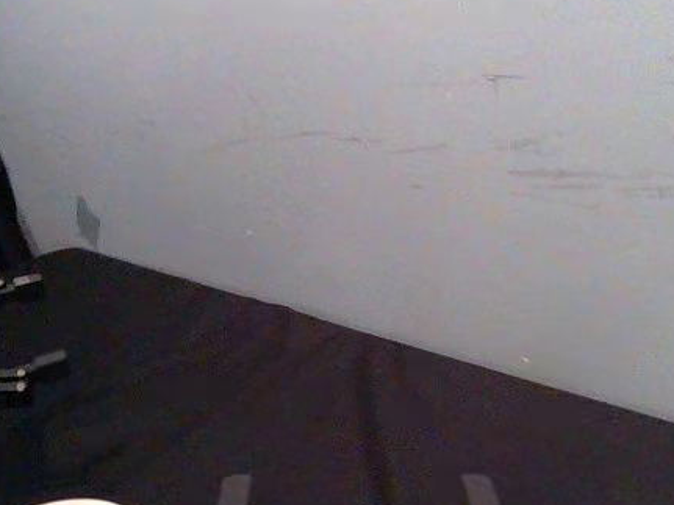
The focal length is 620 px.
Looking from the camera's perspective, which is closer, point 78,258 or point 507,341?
point 507,341

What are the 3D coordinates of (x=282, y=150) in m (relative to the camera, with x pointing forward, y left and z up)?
(0.534, 0.047, 0.086)

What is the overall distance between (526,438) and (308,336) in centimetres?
22.1

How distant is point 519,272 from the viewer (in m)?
0.432

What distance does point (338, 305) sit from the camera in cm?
57.1

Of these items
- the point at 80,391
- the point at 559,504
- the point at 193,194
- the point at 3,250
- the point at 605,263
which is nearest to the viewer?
the point at 559,504

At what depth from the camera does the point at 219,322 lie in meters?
0.604

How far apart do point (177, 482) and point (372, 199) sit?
255 millimetres

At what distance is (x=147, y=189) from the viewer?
699 millimetres

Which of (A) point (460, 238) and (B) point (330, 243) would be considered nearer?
(A) point (460, 238)

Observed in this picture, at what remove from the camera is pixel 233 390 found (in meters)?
0.495

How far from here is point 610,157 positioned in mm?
361

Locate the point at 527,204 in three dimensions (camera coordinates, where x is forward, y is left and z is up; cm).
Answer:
(40.6, -12.4, 3.1)

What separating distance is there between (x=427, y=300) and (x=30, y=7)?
550mm

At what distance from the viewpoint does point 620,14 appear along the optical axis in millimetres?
329

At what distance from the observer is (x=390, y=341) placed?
1.726ft

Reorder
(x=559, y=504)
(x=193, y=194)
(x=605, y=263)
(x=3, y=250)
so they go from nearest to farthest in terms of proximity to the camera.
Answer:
(x=559, y=504) < (x=605, y=263) < (x=193, y=194) < (x=3, y=250)

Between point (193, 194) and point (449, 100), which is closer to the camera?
point (449, 100)

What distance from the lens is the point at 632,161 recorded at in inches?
13.95

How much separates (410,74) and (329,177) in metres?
0.119

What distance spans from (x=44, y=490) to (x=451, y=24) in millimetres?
417

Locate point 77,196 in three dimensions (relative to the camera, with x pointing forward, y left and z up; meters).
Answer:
(0.819, 0.345, 0.074)

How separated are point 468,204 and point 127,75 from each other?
39.0cm
